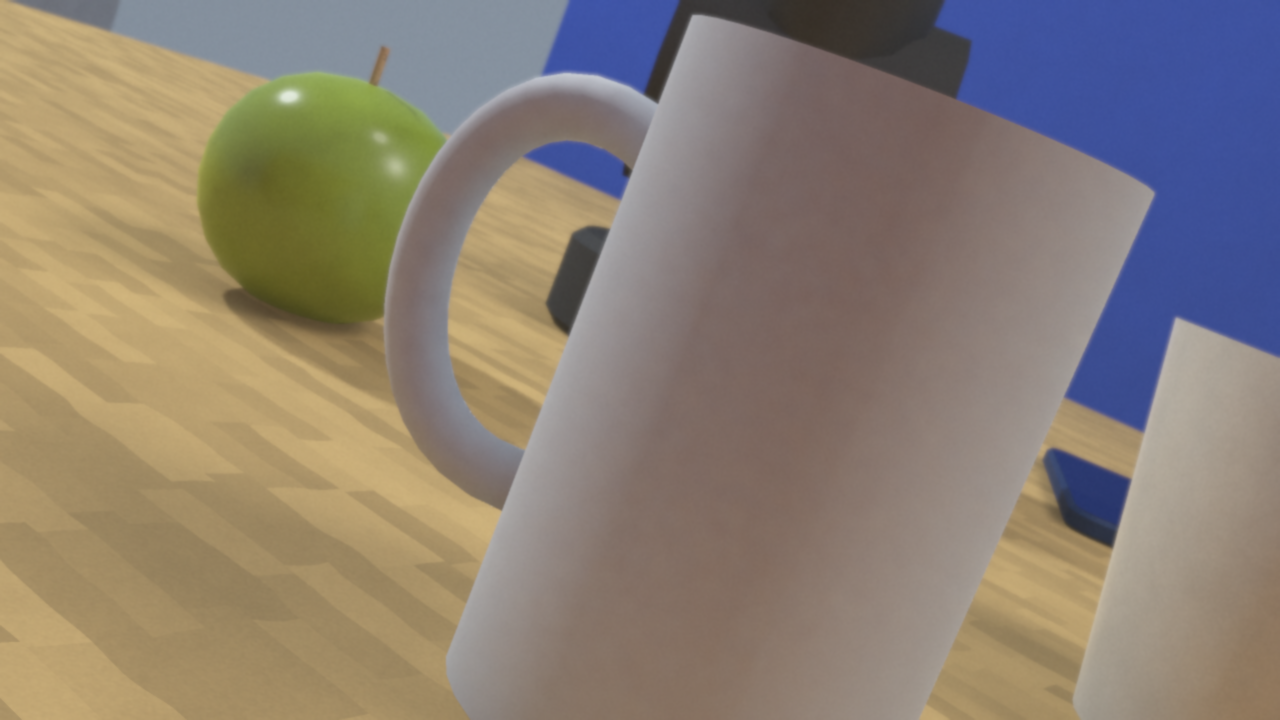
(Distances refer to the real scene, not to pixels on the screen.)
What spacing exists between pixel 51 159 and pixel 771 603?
13.93 inches

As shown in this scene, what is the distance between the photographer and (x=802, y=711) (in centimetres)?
17.4

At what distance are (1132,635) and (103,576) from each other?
0.625ft

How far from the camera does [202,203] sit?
1.154 feet

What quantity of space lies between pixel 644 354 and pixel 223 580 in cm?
7.1

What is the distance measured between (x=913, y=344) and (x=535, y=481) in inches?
2.12

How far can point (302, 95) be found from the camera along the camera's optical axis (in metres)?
0.34

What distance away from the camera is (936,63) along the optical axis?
0.47 metres

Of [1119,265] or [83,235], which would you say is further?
[83,235]

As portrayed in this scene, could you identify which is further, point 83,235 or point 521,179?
point 521,179

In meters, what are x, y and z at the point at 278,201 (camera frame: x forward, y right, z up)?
(0.337, -0.085, 0.037)

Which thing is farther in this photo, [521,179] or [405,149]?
[521,179]

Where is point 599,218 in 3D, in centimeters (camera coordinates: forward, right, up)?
(99.4, -2.8, 9.9)

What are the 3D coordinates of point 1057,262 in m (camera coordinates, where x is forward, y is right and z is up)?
(0.167, 0.049, 0.011)

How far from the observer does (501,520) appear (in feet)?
0.65

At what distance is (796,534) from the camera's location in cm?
16.8

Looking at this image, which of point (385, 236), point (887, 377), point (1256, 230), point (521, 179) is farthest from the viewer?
point (521, 179)

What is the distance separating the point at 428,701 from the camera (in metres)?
0.19

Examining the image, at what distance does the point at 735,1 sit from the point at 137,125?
26.6 centimetres

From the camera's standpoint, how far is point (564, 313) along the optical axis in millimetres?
492

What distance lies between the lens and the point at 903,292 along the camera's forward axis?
16.3 cm

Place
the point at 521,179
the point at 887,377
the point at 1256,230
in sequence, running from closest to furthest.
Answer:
the point at 887,377, the point at 1256,230, the point at 521,179
